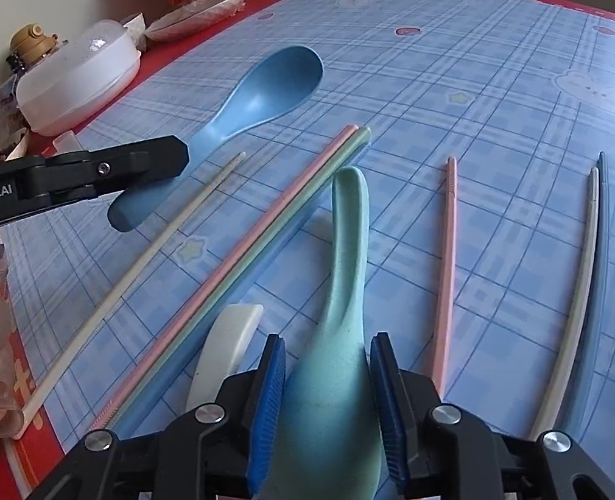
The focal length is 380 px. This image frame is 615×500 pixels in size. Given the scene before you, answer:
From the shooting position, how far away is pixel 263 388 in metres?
0.092

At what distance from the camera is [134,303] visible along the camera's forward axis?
182mm

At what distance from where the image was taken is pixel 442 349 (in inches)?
4.73

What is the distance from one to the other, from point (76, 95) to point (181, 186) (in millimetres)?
308

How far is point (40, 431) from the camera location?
0.476ft

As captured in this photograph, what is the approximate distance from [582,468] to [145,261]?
0.699 ft

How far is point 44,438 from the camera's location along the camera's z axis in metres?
0.142

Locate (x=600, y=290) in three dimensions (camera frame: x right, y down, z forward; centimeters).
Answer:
(11.3, 1.6, 11.2)

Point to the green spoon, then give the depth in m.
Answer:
[333,390], 0.112 m

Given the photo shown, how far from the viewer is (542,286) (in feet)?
0.414

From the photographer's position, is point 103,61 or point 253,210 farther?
point 103,61

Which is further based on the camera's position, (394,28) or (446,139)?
(394,28)

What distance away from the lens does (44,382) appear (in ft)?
0.537

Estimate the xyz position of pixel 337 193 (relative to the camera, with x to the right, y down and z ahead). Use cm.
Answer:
(1.4, -2.5, 16.8)

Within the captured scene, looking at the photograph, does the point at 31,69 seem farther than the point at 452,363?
Yes

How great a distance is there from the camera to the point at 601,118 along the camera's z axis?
17.3cm

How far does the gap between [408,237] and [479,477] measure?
0.381 ft

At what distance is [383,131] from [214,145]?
10.1 cm
